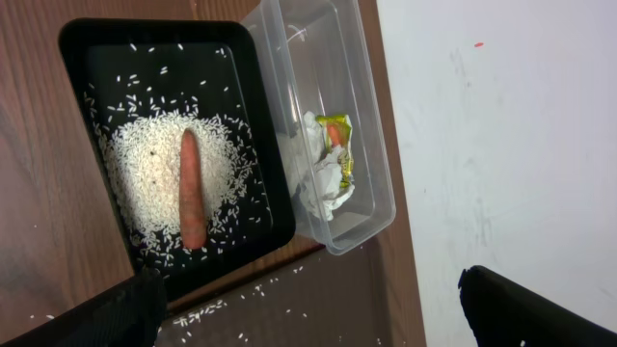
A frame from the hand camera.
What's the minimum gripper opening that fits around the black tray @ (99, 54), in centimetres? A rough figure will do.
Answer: Something like 19 cm.
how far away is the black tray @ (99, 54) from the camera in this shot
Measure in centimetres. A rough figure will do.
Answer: Depth: 30 cm.
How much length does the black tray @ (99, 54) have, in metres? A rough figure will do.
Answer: around 0.28 m
